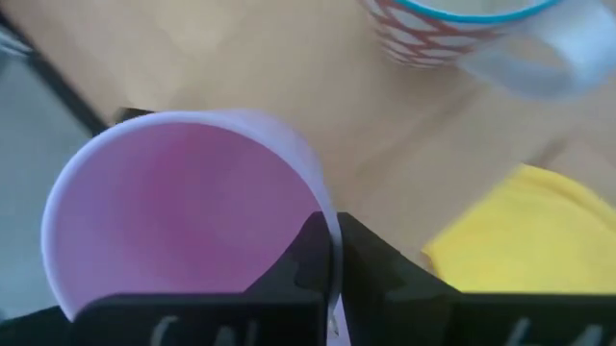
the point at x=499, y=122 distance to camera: 7.4 inches
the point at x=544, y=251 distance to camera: 11.5 inches
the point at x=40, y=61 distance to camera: 16.1 inches
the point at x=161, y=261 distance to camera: 5.1 inches
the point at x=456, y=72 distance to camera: 7.5 inches
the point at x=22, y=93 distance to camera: 16.4 inches
